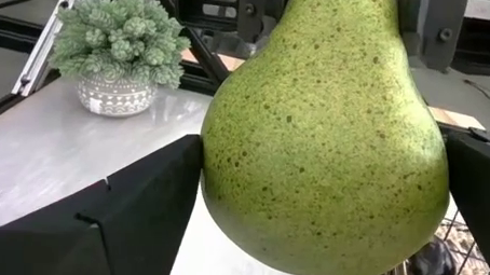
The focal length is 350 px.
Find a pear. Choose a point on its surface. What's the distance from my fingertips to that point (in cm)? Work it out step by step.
Where the fingertips would meet: pixel (331, 152), depth ≈ 10.9 cm
Pear: pixel (325, 186), depth ≈ 8.5 cm
Ahead = object depth − fingertip depth = 8.5 − 10.9 = -2.4 cm
Right of the fingertips ≈ -0.4 cm
Down from the fingertips ≈ 0.4 cm
Distance = √(ahead² + right² + down²) = √((-2.4)² + (-0.4)² + 0.4²) = 2.5 cm
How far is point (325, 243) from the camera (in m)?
0.088
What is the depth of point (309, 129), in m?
0.088
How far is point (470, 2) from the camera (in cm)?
16.1
